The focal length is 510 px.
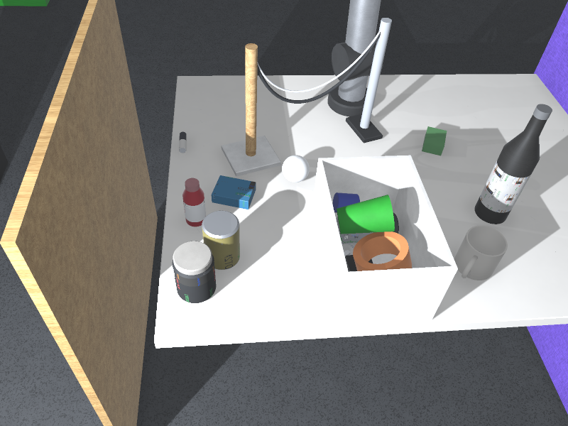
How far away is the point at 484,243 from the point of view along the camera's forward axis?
1101mm

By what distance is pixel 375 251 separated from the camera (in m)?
1.017

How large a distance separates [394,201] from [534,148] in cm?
31.1

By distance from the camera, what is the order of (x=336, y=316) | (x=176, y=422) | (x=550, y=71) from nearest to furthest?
(x=336, y=316) → (x=176, y=422) → (x=550, y=71)

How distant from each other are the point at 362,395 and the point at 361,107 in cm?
87.3

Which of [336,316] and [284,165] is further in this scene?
[284,165]

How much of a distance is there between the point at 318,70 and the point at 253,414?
1929 mm

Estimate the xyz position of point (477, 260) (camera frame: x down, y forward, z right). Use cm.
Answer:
(9.8, 103.5, 39.6)

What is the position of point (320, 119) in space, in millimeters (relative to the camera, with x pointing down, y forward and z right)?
(-264, 1429, 103)

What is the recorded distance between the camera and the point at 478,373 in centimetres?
163.3

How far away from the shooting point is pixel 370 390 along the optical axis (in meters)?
1.574

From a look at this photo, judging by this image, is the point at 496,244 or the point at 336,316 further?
the point at 496,244

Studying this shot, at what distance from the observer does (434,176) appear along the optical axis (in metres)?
1.292

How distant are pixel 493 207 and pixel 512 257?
0.392 feet

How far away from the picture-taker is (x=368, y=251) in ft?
3.307

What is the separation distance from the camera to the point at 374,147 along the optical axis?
1358 mm

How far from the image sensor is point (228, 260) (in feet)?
3.401
